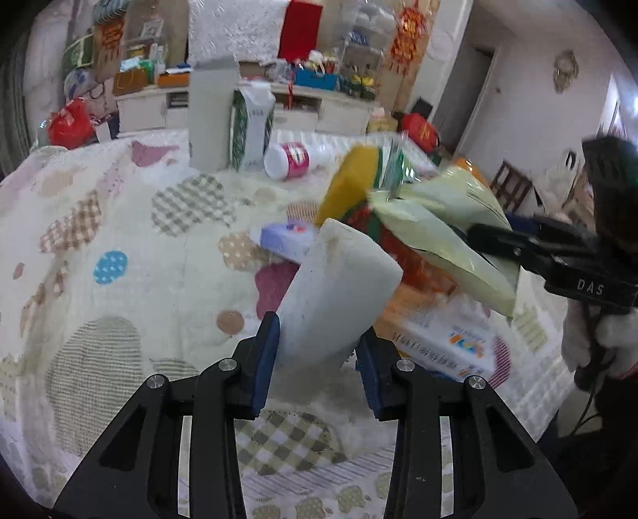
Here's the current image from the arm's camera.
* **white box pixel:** x=446, y=347
